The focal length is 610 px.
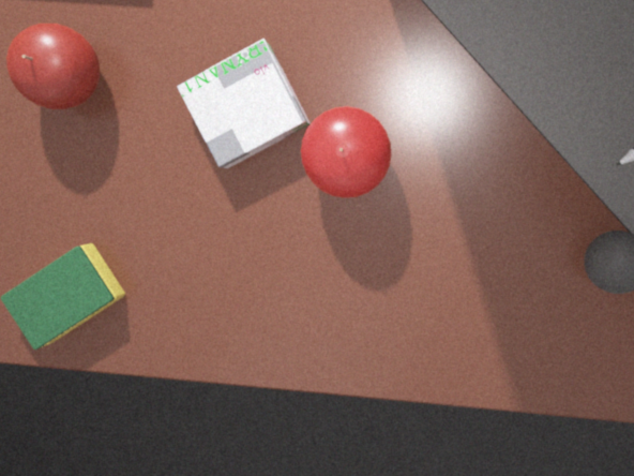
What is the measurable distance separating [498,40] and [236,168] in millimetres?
255

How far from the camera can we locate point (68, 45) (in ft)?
1.686

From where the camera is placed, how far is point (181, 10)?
553 mm

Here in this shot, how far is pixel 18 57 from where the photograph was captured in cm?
51.0

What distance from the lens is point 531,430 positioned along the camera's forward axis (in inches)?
55.62

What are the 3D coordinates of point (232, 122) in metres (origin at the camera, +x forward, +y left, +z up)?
(0.527, 0.071, 0.098)

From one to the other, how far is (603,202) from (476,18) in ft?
0.629

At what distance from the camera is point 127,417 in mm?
1551

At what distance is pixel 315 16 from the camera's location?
537mm

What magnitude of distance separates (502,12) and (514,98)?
7.3 cm

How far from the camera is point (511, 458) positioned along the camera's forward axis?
56.10 inches

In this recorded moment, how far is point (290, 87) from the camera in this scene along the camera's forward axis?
0.536 metres

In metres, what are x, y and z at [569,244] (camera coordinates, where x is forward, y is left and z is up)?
(0.521, -0.221, -0.006)

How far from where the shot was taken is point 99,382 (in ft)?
5.097

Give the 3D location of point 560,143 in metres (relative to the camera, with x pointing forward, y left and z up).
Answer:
(0.510, -0.209, 0.081)
